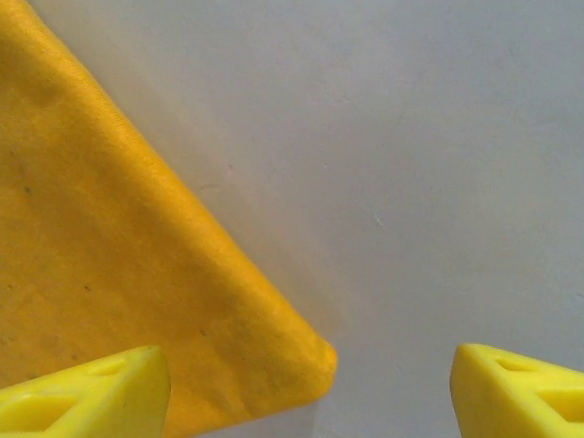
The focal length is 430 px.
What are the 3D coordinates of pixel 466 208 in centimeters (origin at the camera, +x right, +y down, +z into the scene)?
(4.4, -0.3, 10.6)

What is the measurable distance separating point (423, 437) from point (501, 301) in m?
0.057

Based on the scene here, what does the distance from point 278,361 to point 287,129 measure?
0.242ft

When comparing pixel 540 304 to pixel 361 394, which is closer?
pixel 540 304

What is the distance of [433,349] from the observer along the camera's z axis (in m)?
0.125

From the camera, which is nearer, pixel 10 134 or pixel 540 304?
pixel 540 304

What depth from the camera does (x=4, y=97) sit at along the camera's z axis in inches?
5.15

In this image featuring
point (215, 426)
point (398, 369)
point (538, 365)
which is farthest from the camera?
point (215, 426)

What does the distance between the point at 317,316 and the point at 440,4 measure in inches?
3.57

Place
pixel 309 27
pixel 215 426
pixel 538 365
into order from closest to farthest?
pixel 538 365
pixel 309 27
pixel 215 426

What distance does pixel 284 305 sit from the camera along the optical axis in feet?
0.429

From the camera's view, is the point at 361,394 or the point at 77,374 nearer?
the point at 77,374

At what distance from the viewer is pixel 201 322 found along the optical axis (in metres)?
0.142

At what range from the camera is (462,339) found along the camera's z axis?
0.395 feet

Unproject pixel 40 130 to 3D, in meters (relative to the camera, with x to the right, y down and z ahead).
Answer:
(-0.077, -0.027, 0.130)

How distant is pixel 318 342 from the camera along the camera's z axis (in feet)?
0.434

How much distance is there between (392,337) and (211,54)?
0.095 metres

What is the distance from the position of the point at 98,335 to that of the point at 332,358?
0.286 feet

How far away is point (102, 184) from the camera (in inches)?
5.19

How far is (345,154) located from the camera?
110 millimetres

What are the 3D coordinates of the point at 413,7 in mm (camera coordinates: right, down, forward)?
(27, -47, 93)

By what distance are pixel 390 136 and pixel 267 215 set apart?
4.2cm

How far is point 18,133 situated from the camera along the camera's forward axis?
13.3 cm
